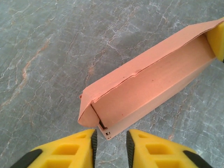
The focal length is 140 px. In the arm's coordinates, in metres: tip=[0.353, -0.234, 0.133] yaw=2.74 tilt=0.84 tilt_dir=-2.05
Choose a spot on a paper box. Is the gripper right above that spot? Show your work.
Paper box: pixel (147, 84)
Spot straight below the gripper: (105, 137)
Error right in the image ≈ 0.033 m
Error up in the image ≈ 0.045 m
Image right, in the arm's axes = (cos(yaw), sin(yaw)) = (cos(2.74), sin(2.74)) = (-0.920, 0.391)
Image up, in the arm's axes = (-sin(yaw), cos(yaw)) = (-0.391, -0.920)
Move = error right × image right + error up × image up = 0.033 × (-0.920, 0.391) + 0.045 × (-0.391, -0.920) = (-0.048, -0.028) m
Target = tip + move = (0.353, -0.234) + (-0.048, -0.028) = (0.305, -0.262) m
Length of the move = √((-0.048)² + (-0.028)²) = 0.056 m
Lined up (within 0.02 m)? 0.056 ≥ 0.02, so no
